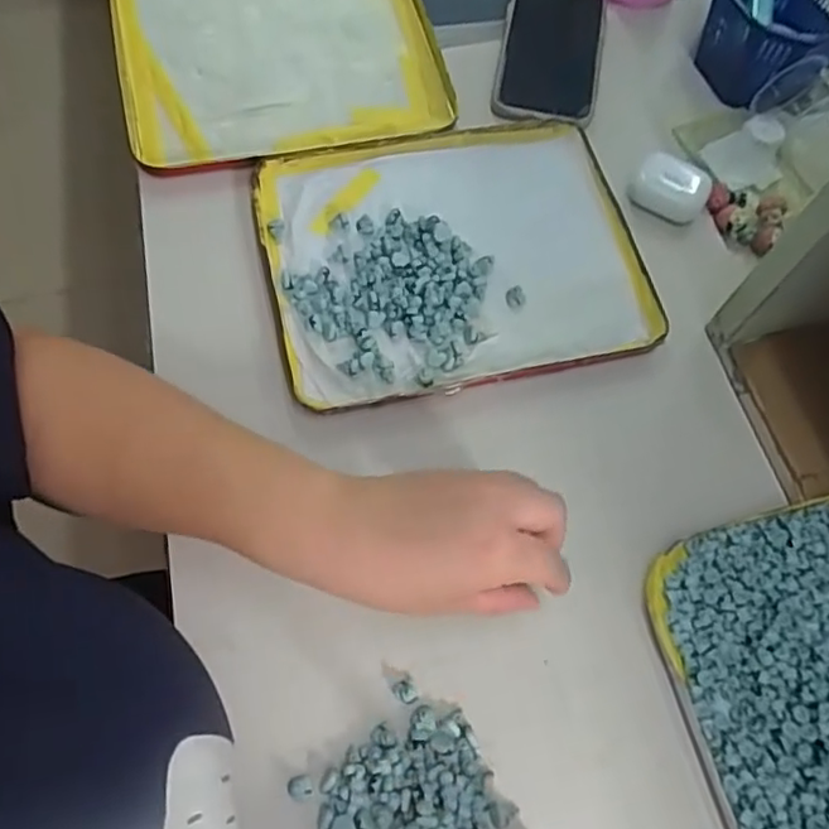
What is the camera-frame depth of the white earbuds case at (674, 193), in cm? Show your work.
Edges: (635, 171), (705, 206)
True span across the line of sight ~ 5.7 cm
Span in the image = sqrt((705 - 635)**2 + (206 - 171)**2) = 78 px
Focal length ~ 740 px
Distance = focal length * true span / span in the image = 740 * 5.7 / 78 = 54.1 cm
